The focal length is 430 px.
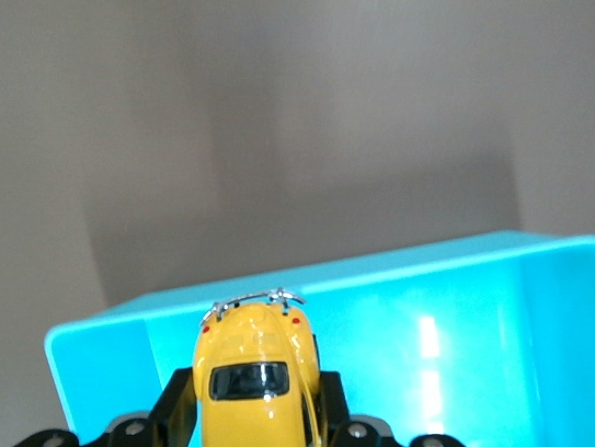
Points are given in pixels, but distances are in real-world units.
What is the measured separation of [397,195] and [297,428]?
21.1 centimetres

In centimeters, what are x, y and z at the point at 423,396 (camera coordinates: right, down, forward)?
(9.9, 13.5, 32.7)

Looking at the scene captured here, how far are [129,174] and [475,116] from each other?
10.30 inches

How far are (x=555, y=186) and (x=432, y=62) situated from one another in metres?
0.122

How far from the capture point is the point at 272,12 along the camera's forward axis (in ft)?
1.010

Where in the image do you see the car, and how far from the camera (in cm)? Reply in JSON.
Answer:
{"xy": [253, 403], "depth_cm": 13.3}

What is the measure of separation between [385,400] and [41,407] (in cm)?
30.6

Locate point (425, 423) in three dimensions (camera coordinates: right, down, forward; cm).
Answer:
(10.1, 15.8, 33.0)

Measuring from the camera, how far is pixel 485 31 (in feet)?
0.964

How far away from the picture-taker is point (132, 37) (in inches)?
12.65

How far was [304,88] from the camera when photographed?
31.2cm

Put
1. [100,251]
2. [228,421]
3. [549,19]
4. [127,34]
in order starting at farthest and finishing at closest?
[100,251] > [127,34] > [549,19] > [228,421]

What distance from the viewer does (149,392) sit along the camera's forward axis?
34.0 cm

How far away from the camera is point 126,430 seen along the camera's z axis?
0.365ft

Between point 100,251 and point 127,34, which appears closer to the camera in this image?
point 127,34

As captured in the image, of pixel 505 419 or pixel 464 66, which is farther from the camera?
pixel 505 419

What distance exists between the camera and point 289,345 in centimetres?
14.6

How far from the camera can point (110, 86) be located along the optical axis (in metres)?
0.328
